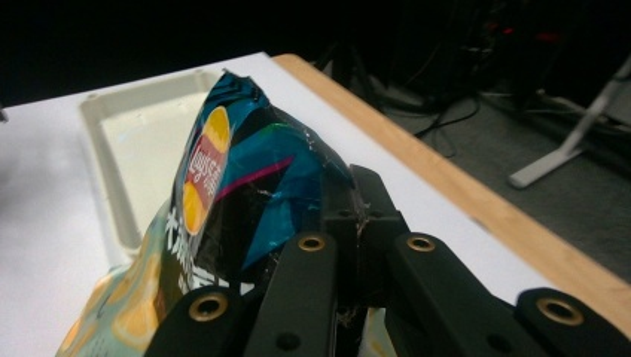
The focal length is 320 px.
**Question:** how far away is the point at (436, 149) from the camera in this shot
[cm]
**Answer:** 147.1

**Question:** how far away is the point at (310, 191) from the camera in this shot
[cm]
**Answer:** 11.0

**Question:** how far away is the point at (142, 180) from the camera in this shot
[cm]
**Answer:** 41.0

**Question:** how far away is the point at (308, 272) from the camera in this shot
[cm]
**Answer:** 6.5

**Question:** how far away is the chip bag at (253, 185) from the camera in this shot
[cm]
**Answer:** 11.5

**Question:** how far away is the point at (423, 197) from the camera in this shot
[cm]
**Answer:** 40.7

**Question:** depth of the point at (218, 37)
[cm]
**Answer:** 123.1

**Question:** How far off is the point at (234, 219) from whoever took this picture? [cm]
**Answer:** 11.8

